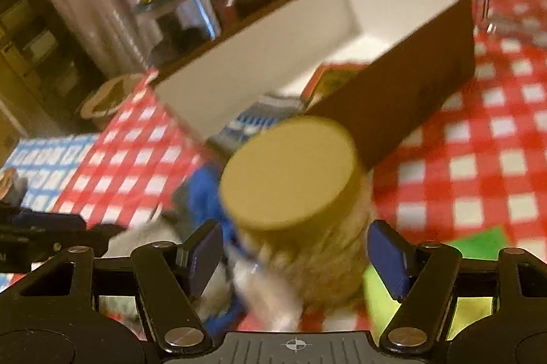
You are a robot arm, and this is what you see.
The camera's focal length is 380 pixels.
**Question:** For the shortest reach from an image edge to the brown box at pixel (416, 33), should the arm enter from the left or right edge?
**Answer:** right

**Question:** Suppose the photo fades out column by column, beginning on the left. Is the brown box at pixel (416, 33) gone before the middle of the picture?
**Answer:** no

